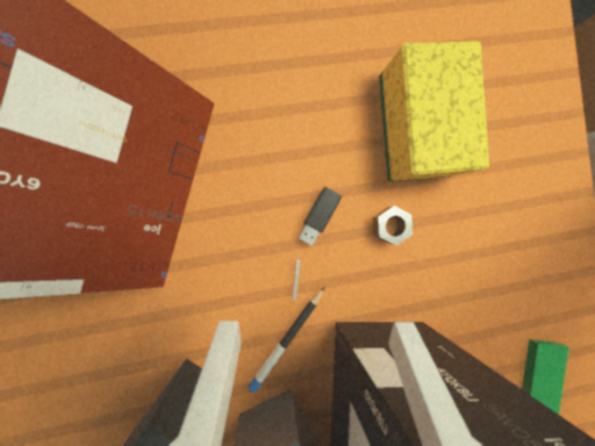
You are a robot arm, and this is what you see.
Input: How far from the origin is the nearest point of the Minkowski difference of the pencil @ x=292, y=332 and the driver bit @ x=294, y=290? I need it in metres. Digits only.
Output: 0.008
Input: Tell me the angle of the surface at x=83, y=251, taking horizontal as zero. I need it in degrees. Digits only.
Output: 54
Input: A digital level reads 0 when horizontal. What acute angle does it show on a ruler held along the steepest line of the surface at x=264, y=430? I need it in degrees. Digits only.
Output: 90
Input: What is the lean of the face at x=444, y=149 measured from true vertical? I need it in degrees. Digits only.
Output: 90
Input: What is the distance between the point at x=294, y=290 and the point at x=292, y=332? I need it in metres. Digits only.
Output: 0.031
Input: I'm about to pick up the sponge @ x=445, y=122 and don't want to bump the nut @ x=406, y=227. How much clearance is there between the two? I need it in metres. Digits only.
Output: 0.020
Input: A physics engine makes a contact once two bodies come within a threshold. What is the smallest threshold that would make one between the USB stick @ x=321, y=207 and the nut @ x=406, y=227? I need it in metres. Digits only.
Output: 0.030
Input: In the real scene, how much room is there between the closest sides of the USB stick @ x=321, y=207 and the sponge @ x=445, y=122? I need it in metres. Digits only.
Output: 0.041
